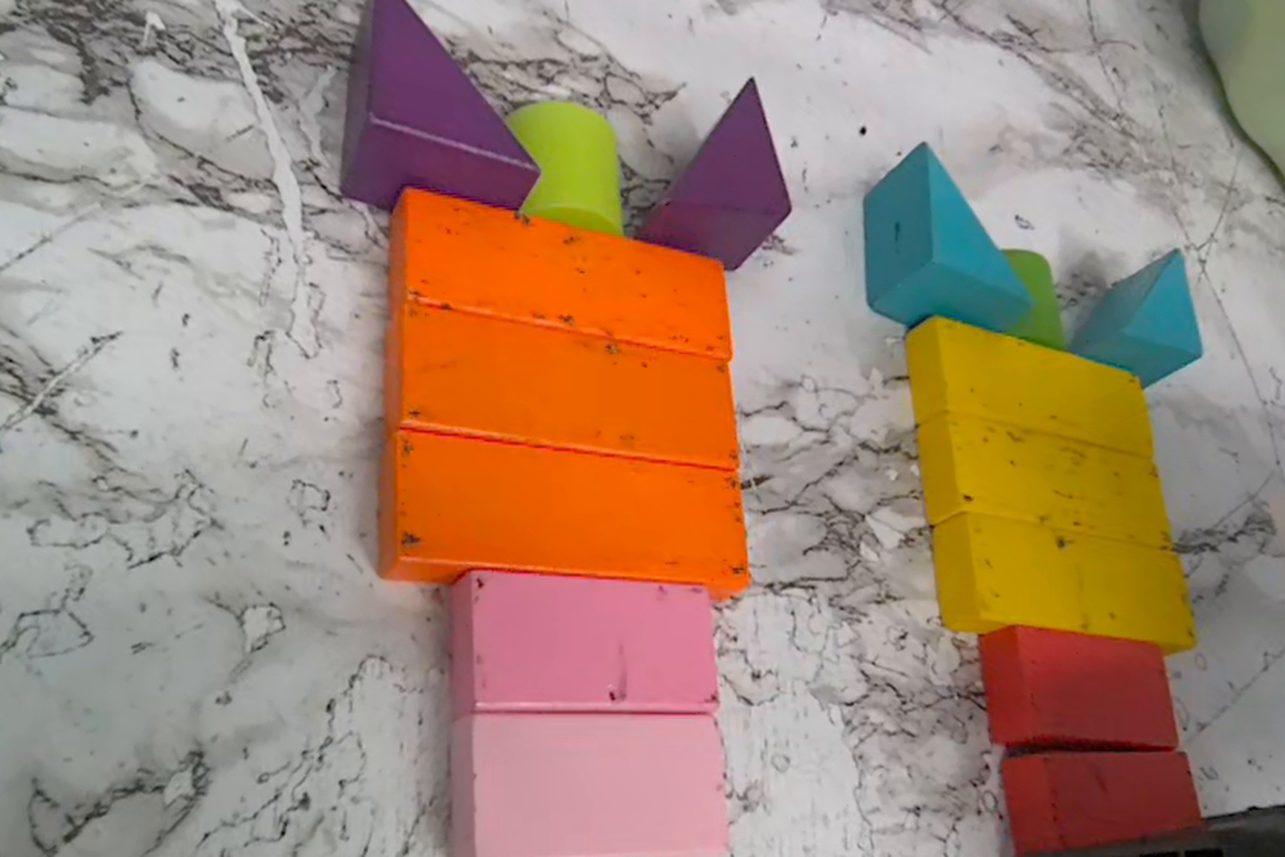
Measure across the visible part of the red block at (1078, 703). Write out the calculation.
True size ≈ 3.0 cm
Opposite edges: (1078, 748), (1080, 633)
Size in the image = √((1080 - 1078)² + (748 - 633)²) = 115 px
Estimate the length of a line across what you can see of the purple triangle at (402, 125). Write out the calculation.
True size ≈ 3.5 cm
Opposite edges: (344, 172), (465, 75)
Size in the image = √((465 - 344)² + (172 - 75)²) = 155 px
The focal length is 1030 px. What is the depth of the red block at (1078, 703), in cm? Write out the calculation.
Depth = focal length × true size / size in the image = 1030 × 3.0 / 115 = 26.9 cm
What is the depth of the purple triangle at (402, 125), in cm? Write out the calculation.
Depth = focal length × true size / size in the image = 1030 × 3.5 / 155 = 23.3 cm
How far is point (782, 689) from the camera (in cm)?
26.3
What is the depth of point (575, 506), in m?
0.235
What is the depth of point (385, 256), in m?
0.250
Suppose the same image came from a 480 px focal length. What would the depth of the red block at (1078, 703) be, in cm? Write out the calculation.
Depth = focal length × true size / size in the image = 480 × 3.0 / 115 = 12.5 cm
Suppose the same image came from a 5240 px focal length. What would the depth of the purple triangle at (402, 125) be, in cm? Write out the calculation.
Depth = focal length × true size / size in the image = 5240 × 3.5 / 155 = 118.3 cm
